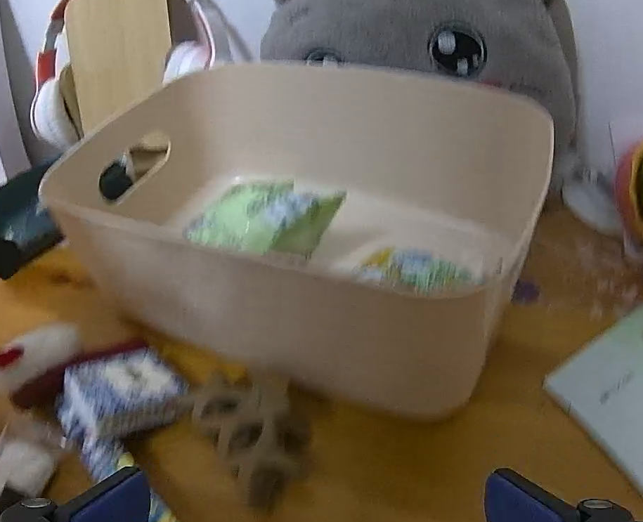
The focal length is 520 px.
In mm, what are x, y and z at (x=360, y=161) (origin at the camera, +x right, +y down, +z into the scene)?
(31, -80, 416)

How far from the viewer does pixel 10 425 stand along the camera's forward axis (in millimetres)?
289

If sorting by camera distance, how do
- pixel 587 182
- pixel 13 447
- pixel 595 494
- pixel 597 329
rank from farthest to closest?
1. pixel 587 182
2. pixel 597 329
3. pixel 13 447
4. pixel 595 494

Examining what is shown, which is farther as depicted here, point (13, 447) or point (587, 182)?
point (587, 182)

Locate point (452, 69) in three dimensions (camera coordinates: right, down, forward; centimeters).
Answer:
(9.9, -15.0, 38.0)

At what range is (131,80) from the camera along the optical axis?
0.496 metres

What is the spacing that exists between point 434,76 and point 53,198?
11.31 inches

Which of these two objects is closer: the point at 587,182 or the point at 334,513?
the point at 334,513

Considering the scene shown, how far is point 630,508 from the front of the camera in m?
0.229

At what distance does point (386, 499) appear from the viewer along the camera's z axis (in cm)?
25.5

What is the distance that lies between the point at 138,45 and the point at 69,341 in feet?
1.041

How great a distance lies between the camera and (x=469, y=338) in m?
0.227

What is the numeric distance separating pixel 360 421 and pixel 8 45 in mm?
620

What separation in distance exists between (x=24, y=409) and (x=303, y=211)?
0.225 m

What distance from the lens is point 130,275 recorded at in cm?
30.4

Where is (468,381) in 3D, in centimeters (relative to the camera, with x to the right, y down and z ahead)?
(7.7, 6.1, 26.1)

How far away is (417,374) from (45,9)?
0.582 m

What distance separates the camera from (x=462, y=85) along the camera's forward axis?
340 mm

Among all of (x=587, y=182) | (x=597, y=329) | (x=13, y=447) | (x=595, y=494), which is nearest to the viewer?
(x=595, y=494)

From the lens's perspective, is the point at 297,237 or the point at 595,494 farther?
the point at 297,237

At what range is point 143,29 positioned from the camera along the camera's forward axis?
46.4 centimetres

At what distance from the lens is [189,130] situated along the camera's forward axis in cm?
43.7

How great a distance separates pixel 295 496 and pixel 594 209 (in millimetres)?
346
